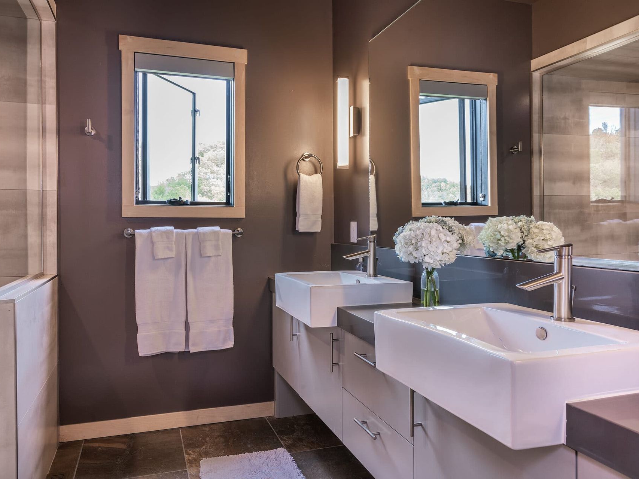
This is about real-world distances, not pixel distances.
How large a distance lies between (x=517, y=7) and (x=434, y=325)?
1057 millimetres

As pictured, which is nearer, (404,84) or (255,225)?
(404,84)

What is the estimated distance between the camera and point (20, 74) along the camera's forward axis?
1914mm

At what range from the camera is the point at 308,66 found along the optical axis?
9.43 ft

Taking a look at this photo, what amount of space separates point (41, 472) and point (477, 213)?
6.80 ft

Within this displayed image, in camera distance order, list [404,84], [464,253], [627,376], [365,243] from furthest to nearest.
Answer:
[365,243] → [404,84] → [464,253] → [627,376]

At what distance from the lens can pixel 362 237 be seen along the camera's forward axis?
7.62ft

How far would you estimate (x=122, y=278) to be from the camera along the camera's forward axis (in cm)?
250

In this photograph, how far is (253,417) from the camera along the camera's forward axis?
276 centimetres

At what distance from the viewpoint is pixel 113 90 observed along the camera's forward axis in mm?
2463

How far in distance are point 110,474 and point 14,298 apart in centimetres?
99

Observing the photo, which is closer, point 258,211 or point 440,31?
point 440,31

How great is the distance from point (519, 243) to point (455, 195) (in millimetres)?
399

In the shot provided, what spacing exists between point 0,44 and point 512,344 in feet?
6.24

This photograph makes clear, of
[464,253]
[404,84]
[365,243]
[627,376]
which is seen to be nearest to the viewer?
[627,376]

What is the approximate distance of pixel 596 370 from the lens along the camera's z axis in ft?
2.73

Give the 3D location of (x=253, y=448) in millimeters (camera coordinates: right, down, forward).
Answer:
(-335, 1062, 2378)

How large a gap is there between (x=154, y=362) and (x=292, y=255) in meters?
0.99

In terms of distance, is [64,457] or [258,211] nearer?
[64,457]

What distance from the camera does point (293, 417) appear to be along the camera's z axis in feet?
9.14

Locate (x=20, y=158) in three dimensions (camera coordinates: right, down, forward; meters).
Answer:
(-1.23, -0.33, 1.89)

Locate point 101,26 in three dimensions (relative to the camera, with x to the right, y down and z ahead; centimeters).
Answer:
(-115, -113, 245)

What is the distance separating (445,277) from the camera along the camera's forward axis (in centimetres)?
185
